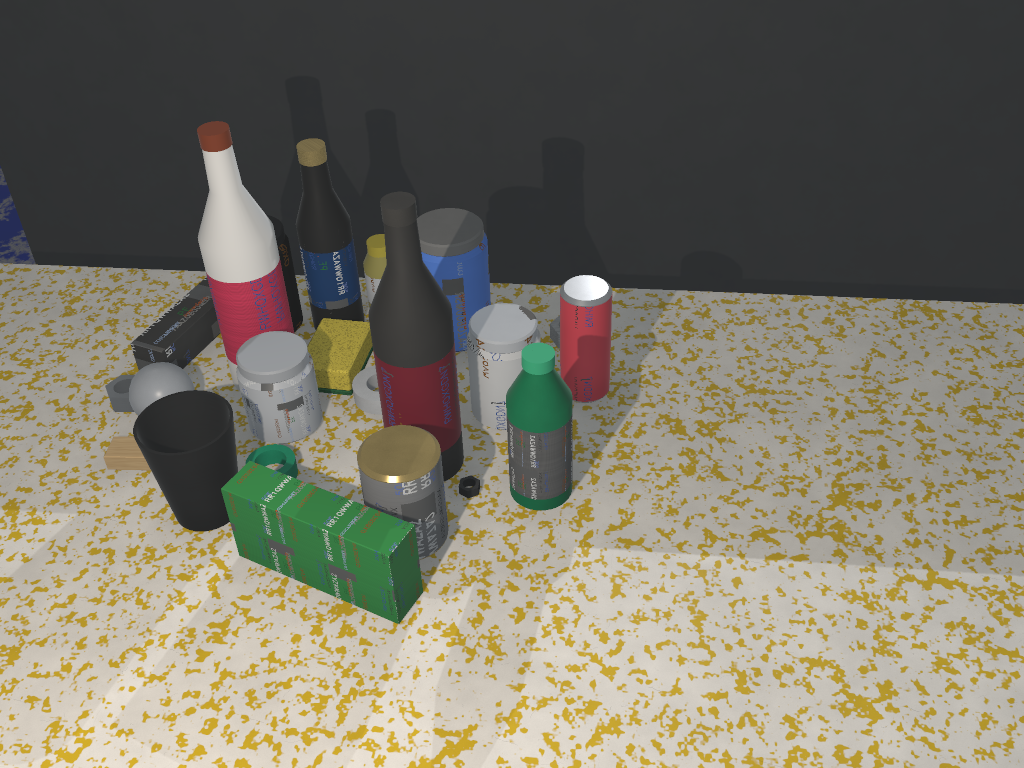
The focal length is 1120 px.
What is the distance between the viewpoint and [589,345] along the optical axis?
1.145 meters

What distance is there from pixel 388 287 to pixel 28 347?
22.03 inches

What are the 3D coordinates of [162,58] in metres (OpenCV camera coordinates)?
(-0.486, -0.453, 1.560)

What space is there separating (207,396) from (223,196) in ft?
0.647

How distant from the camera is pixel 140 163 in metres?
1.674

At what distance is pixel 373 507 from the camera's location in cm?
99.7

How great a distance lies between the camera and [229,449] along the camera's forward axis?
3.381 feet

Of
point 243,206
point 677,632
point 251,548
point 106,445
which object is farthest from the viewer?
point 106,445

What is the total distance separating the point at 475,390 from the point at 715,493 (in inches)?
10.32

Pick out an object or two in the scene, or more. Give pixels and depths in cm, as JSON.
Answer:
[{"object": "bottle", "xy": [326, 241], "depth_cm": 122.2}, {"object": "jar", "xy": [497, 357], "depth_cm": 110.5}]

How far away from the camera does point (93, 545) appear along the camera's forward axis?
1.063 m

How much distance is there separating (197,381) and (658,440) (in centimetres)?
51.4

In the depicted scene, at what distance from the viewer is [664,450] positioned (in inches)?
44.84

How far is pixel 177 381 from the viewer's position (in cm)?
116.1

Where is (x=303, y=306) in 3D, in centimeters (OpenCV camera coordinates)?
(-25.2, -9.4, 135.4)

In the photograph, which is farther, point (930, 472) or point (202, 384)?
point (202, 384)

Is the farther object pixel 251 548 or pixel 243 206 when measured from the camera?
pixel 243 206

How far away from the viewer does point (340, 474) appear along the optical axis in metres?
1.127
